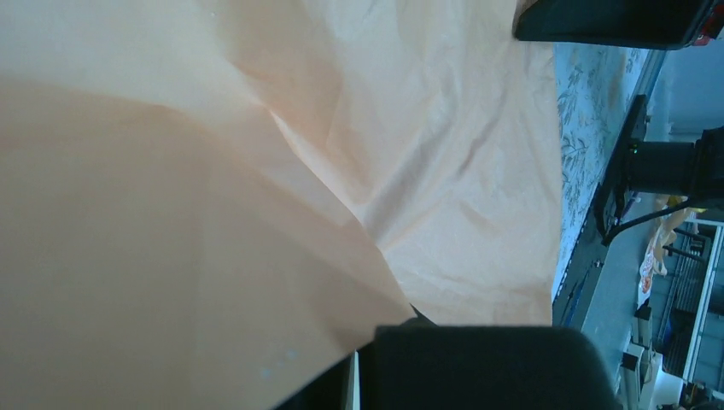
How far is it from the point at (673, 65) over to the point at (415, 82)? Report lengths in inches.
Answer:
28.0
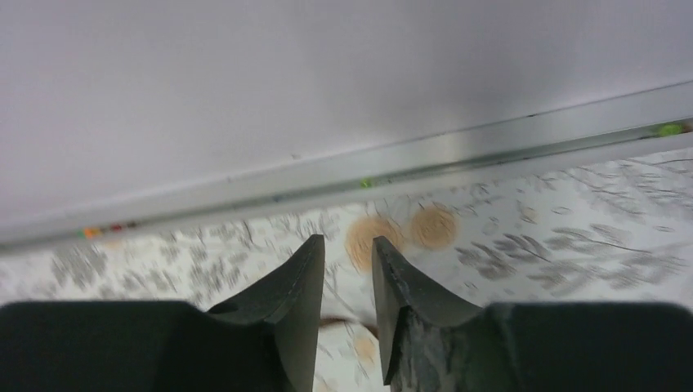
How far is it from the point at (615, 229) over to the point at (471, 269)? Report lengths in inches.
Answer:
3.1
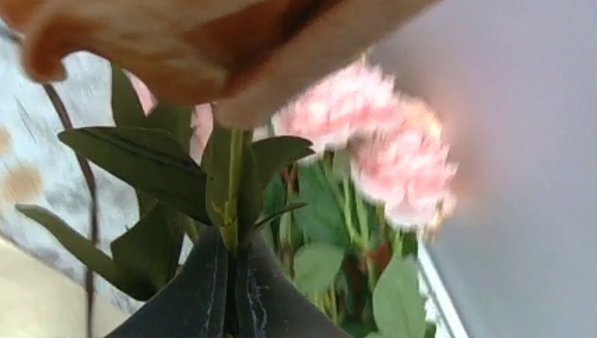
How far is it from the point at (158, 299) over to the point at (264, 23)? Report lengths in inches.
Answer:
1.8
